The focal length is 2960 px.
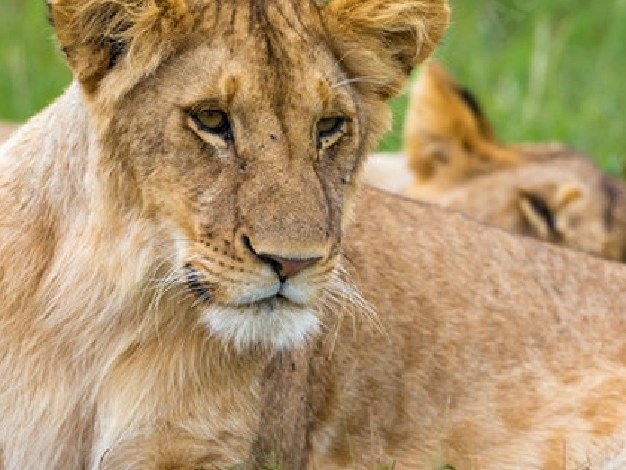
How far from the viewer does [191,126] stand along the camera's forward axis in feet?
21.8

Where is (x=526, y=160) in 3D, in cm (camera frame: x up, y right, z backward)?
(35, 100, -1387)

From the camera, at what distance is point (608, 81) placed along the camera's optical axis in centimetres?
2011

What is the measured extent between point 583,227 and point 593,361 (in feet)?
13.5

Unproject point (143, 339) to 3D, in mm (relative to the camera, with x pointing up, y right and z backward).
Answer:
(-257, -416, -7288)

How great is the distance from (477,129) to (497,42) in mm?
7115

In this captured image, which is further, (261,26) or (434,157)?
(434,157)

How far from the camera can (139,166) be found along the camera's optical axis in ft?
22.4

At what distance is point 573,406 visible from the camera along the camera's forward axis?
8.82 metres

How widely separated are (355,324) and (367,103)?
1069 millimetres

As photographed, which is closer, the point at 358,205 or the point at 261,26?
the point at 261,26

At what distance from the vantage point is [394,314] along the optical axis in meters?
8.64

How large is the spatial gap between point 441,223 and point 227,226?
9.76 feet

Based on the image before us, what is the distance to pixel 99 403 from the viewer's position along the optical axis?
7.34m

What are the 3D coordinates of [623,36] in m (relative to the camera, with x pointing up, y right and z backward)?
(1.43, 2.23, -21.28)

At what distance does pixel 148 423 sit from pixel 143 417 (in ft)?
0.06

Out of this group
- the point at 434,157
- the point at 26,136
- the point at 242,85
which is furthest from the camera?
the point at 434,157

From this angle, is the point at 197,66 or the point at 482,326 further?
the point at 482,326

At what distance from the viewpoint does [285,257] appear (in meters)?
6.31

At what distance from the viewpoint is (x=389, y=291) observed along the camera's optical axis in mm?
8687

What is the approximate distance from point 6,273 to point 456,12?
14031 millimetres

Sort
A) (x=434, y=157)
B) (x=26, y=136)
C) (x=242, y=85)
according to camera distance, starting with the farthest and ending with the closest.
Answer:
(x=434, y=157)
(x=26, y=136)
(x=242, y=85)

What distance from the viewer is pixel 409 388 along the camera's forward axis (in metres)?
8.49
